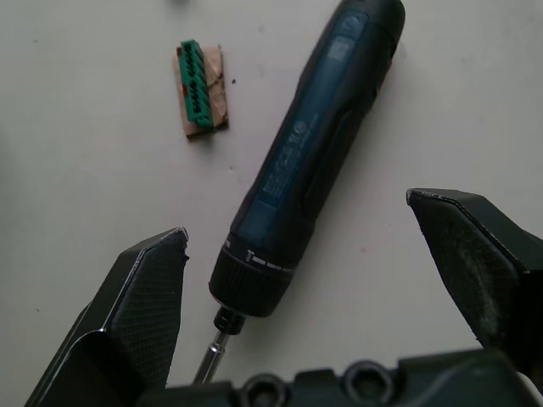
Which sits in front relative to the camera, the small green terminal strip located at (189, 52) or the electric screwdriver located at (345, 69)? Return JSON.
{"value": "electric screwdriver"}

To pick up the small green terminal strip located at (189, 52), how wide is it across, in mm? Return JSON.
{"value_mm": 13}

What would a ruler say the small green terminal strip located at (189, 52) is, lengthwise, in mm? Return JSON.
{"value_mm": 46}

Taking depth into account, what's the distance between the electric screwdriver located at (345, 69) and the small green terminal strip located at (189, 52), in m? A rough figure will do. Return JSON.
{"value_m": 0.09}

